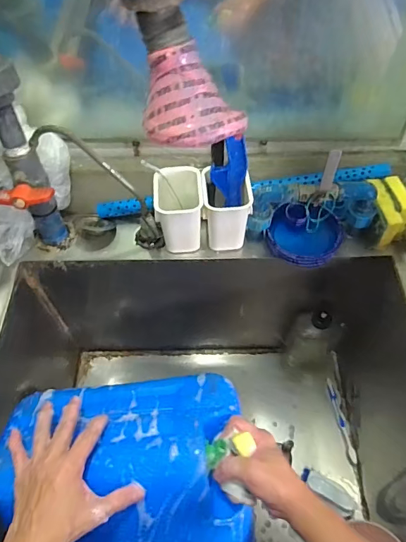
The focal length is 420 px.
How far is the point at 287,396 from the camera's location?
3.179 feet

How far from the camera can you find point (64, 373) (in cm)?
109.7

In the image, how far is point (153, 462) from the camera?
0.488m

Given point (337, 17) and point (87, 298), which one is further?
point (87, 298)

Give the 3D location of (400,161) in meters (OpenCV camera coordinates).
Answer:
(0.340, -0.188, 0.720)

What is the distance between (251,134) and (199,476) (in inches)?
20.52

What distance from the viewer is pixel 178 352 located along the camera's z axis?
3.447 ft

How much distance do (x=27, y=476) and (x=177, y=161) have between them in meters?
0.522

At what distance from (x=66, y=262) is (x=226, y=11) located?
770mm

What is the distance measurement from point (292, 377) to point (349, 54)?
2.265ft

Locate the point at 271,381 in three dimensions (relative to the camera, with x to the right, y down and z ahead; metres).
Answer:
(0.162, 0.263, 0.993)

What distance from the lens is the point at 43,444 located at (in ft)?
1.567

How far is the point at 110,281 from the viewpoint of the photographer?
1.144 metres

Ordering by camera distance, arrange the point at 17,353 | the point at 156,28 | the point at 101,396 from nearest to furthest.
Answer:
the point at 156,28
the point at 101,396
the point at 17,353

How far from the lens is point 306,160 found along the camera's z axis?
72.0cm

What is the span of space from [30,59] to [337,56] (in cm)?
49.5

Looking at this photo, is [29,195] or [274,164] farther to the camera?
[274,164]

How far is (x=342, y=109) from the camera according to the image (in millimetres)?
660

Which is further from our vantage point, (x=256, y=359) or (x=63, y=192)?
(x=256, y=359)

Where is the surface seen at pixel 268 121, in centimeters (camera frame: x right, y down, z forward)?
(10.7, -24.4, 67.8)

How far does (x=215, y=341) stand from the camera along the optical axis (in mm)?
1054

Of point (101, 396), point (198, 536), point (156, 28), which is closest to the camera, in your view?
point (156, 28)

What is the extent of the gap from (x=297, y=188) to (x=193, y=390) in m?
0.327
